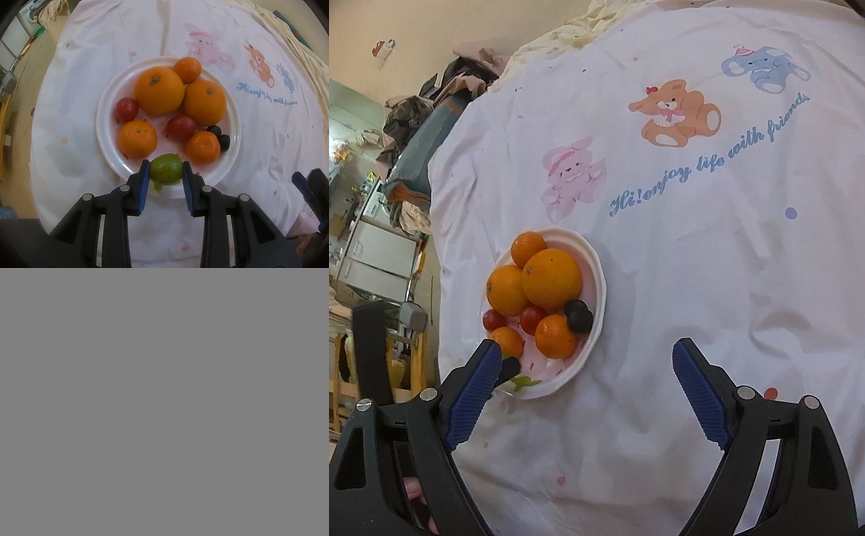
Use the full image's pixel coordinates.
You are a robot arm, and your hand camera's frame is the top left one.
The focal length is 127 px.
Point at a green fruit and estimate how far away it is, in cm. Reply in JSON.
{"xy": [165, 172], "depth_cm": 10.6}
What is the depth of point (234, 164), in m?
0.172
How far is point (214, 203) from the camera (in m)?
0.062
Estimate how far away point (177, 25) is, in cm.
21.4
